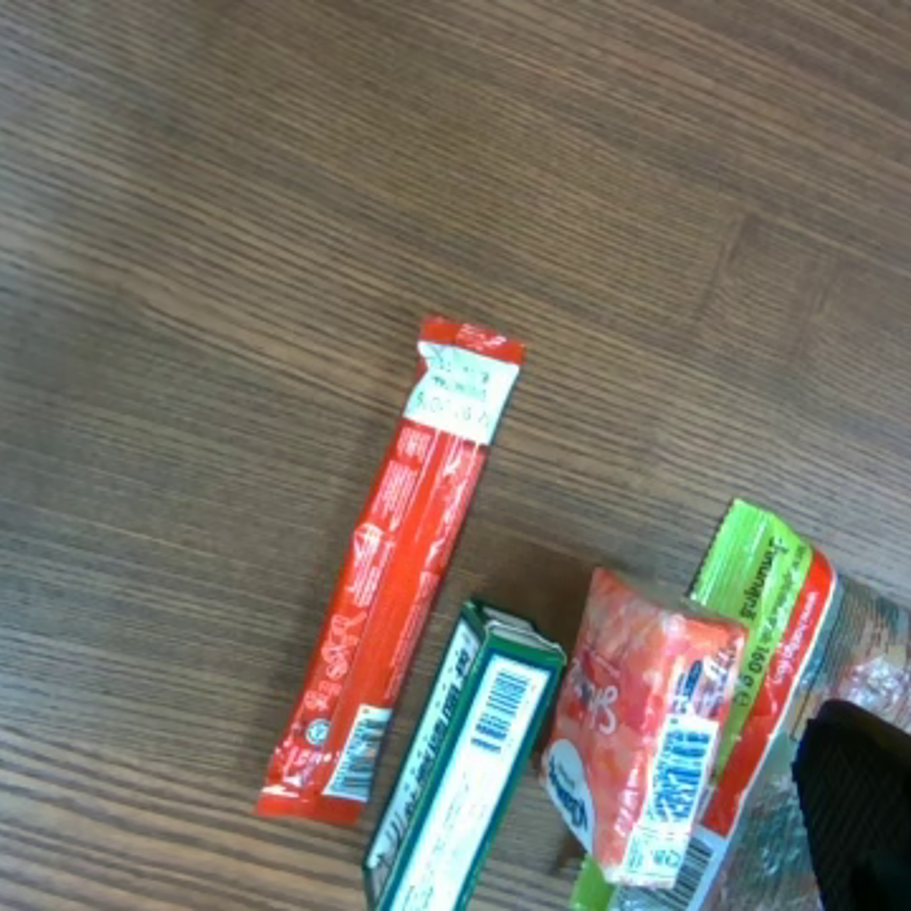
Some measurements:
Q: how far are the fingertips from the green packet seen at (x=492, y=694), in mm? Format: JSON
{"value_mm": 134}
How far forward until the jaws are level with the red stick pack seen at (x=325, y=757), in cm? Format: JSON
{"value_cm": 10.7}
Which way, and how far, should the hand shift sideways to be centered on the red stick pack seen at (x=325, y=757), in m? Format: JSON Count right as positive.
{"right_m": -0.020}
